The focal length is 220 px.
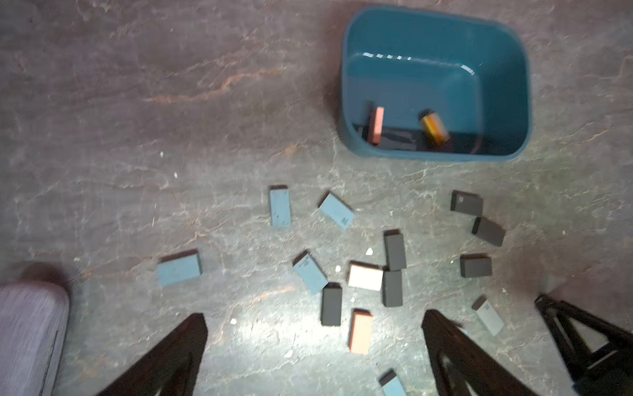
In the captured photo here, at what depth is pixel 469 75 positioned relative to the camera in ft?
1.107

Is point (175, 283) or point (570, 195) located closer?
point (175, 283)

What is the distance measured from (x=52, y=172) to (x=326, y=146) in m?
0.323

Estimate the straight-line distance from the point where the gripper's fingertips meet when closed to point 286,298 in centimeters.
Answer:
20.6

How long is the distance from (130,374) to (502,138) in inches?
16.15

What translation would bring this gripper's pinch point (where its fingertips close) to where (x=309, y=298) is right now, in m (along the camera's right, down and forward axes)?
(-0.006, 0.073, 0.194)

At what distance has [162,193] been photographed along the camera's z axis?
0.887 feet

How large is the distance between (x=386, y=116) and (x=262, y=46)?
0.627 ft

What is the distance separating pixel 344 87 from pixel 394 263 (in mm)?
217

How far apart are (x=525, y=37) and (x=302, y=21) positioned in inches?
14.43

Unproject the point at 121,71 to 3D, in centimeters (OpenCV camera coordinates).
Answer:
(-23.6, -14.3, 27.1)

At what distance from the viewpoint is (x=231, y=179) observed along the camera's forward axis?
0.929 feet

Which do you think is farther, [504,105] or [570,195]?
[570,195]

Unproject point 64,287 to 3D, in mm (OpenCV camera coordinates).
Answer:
(-281, 96, 249)

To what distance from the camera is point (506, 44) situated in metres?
0.289

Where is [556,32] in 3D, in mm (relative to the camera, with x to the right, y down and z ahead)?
(409, -258, 374)

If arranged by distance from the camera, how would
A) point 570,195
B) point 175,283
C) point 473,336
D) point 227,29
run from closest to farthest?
point 175,283 < point 227,29 < point 473,336 < point 570,195

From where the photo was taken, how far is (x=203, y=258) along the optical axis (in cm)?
27.3

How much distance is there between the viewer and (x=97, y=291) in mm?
254

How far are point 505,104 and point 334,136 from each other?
0.778 ft

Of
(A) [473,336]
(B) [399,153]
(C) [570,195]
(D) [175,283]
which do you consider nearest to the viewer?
(B) [399,153]

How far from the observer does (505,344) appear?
328 mm

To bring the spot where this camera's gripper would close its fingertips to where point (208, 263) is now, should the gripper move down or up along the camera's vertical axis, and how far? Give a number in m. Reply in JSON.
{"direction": "down", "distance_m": 0.027}

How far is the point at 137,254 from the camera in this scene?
26.3cm

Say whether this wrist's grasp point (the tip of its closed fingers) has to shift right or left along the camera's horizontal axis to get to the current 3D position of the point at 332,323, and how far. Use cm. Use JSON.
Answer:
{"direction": "right", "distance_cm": 2.3}

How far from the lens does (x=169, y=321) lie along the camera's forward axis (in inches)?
10.37

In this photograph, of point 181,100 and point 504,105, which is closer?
point 181,100
